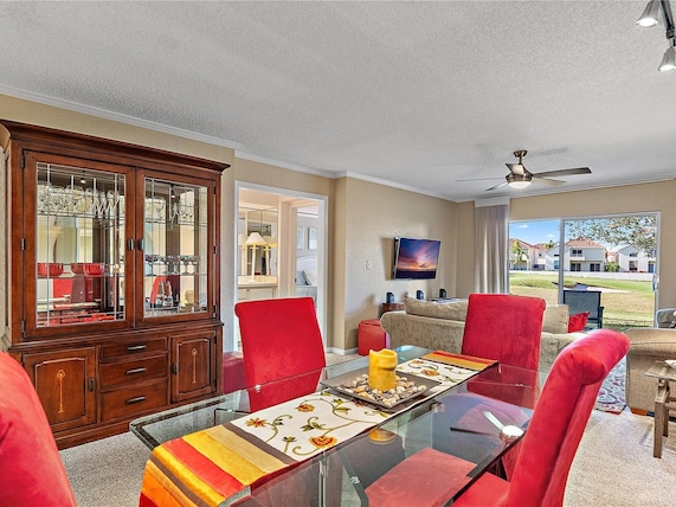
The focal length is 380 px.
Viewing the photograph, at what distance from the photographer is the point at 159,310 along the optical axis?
3.13 m

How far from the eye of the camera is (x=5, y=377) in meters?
0.67

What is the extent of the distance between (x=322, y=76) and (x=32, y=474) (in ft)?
8.11

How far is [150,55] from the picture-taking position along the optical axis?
2314 mm

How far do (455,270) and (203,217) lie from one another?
5.52 metres

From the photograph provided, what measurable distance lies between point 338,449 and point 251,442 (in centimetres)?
29

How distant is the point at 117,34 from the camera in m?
2.11

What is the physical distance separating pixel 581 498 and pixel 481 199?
5.74 meters

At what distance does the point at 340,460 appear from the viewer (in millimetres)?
1298

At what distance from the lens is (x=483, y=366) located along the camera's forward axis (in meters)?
2.23

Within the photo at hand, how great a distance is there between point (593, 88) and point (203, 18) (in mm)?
2516

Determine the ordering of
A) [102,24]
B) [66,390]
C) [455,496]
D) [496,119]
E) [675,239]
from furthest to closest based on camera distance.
[675,239] > [496,119] > [66,390] > [102,24] > [455,496]

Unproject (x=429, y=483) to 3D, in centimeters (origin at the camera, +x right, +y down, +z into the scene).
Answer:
(35, 87, 145)

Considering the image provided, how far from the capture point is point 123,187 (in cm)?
292

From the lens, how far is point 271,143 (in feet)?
13.4

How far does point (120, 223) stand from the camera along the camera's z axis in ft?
9.64

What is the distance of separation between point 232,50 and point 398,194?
4268mm

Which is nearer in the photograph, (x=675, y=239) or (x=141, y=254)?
(x=141, y=254)

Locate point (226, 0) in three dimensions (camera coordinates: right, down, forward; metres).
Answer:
(-0.52, -1.18, 1.81)

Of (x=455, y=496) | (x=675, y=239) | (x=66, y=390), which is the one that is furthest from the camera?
(x=675, y=239)

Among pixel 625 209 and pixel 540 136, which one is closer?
pixel 540 136

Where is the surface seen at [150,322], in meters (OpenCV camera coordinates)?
(-1.44, 0.54, 3.01)
